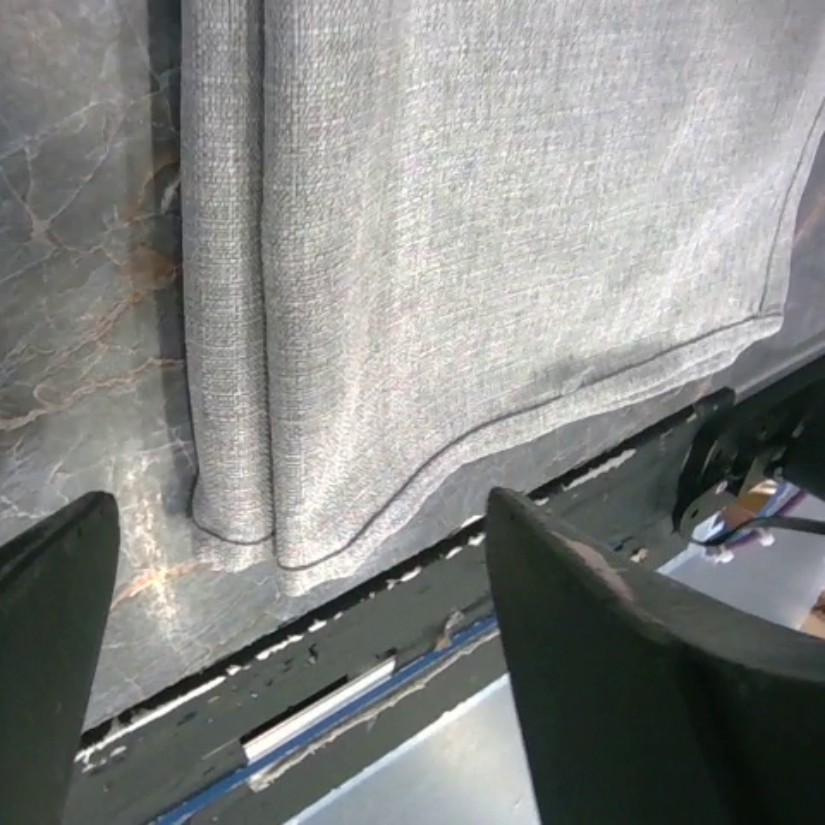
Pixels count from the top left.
The gap between the jaw tips and the cloth located at x=495, y=176 is about 10.4cm.
